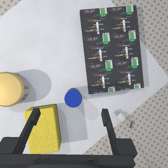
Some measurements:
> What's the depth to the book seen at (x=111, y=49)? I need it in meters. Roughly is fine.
About 0.27m.
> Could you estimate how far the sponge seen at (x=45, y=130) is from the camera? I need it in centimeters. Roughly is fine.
About 22cm.
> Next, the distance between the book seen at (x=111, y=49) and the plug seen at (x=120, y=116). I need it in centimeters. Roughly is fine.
About 19cm.
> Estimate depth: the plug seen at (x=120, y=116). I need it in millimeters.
About 276mm.
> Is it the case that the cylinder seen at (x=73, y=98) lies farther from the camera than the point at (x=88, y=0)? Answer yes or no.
No.
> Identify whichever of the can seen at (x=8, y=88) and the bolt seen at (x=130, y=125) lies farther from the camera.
The bolt.
